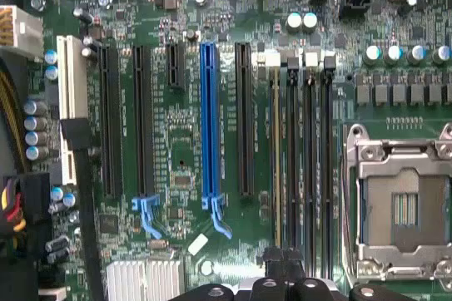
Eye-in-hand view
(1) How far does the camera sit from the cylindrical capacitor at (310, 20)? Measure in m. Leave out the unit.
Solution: 0.19
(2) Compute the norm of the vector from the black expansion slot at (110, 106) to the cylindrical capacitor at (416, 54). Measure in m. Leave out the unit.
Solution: 0.18
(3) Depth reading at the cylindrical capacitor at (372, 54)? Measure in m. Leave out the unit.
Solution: 0.19
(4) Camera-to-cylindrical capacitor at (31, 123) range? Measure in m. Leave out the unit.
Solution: 0.20
